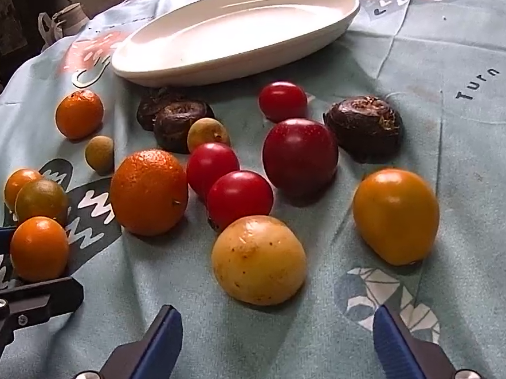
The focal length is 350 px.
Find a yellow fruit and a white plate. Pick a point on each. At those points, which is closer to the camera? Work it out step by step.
Yellow fruit: at (259, 258), depth ≈ 12.9 cm
White plate: at (259, 28), depth ≈ 33.9 cm
Compare the depths: 12.9 < 33.9
Closer: yellow fruit
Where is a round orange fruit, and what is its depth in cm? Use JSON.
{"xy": [81, 111], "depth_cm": 26.0}
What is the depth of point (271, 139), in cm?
17.3
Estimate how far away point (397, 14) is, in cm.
32.1
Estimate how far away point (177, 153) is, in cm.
22.9
